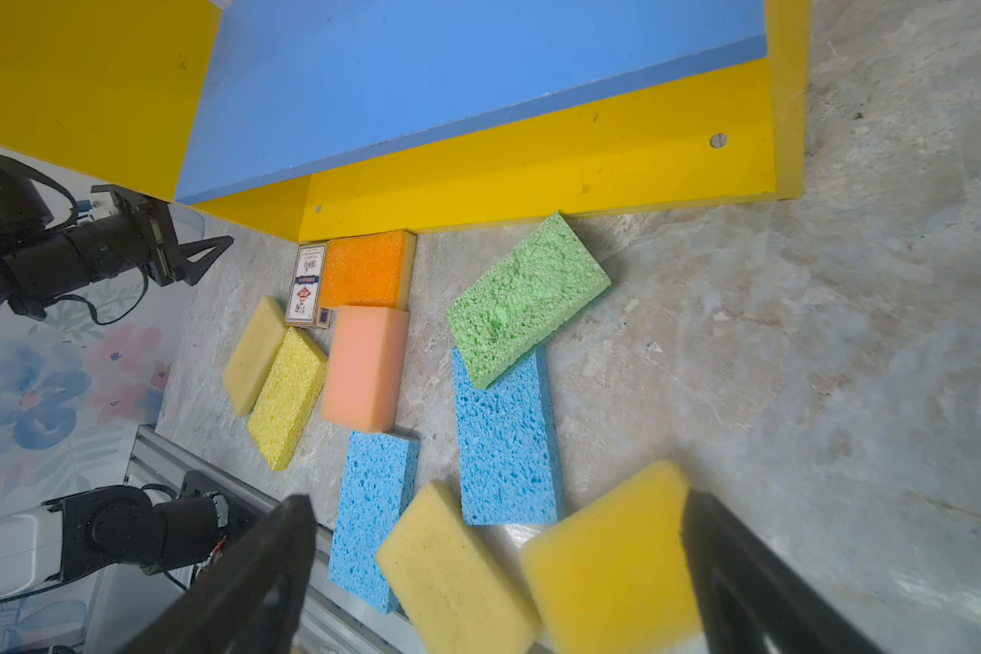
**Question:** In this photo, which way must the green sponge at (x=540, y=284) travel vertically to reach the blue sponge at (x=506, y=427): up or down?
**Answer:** Down

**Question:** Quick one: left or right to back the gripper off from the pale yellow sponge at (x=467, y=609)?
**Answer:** Right

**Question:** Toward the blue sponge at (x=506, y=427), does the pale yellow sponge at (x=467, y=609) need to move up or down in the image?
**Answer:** Up

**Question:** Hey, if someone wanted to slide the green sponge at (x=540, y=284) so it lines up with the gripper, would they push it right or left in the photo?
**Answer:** Left

